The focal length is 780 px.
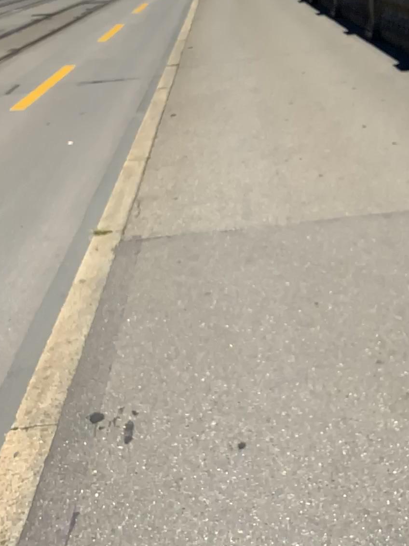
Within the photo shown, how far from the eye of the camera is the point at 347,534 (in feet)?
6.11

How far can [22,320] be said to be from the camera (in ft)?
10.8

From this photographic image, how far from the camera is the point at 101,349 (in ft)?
9.28

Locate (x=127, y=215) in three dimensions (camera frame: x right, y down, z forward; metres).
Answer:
(-0.41, -0.30, 4.09)

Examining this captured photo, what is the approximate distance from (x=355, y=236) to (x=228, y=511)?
1850 mm

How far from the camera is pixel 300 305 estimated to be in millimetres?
2956

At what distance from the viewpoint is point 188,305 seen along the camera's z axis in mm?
3064

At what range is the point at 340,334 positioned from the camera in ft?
8.91

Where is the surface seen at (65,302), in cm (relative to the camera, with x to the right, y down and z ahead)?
(-57, 12, 327)

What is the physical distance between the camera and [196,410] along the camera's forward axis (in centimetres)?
241

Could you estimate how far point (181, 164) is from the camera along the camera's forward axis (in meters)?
4.71

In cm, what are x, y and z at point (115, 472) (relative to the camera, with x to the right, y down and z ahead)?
(-24, 54, 219)

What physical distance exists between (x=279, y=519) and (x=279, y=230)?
6.46 feet

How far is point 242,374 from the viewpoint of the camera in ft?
8.43
